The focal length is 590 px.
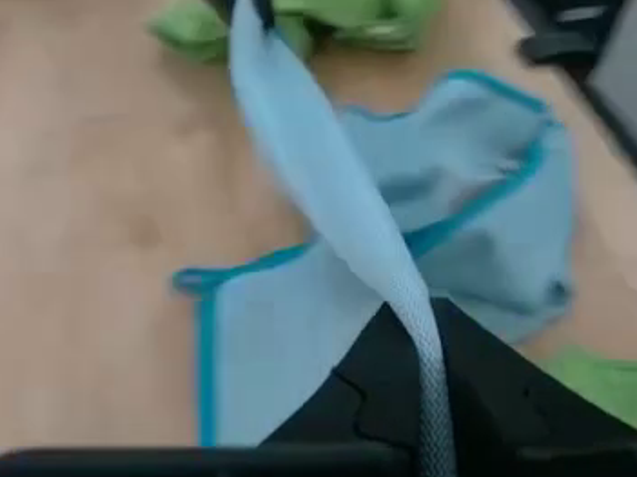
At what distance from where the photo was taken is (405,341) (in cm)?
8.5

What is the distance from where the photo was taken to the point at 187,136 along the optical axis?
360 millimetres

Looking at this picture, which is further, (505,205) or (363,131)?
(363,131)

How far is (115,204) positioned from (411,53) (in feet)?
0.722

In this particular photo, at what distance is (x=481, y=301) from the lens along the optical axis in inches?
10.98

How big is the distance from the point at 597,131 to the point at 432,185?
147 millimetres

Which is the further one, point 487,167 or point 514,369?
point 487,167

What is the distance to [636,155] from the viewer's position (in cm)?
34.4

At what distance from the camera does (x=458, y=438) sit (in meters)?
0.078

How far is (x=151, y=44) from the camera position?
1.359 feet

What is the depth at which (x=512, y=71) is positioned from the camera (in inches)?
15.44

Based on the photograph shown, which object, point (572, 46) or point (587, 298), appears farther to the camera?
point (572, 46)

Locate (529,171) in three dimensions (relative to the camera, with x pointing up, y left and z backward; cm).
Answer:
(3.2, -10.2, -27.5)

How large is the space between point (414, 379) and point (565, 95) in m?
0.358

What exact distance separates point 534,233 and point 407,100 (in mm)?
143

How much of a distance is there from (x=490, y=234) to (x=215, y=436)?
150mm

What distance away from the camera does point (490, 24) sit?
423 millimetres

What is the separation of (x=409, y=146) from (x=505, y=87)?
0.066 metres

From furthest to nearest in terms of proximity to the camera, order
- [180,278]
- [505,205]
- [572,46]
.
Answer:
[572,46] > [180,278] > [505,205]

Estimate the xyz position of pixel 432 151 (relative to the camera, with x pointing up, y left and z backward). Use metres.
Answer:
(0.044, -0.058, -0.293)

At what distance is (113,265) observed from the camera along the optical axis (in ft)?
1.007

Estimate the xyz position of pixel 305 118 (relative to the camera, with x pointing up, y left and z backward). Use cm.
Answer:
(3.2, 0.3, -15.8)

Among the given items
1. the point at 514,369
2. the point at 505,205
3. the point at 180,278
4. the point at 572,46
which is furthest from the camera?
the point at 572,46
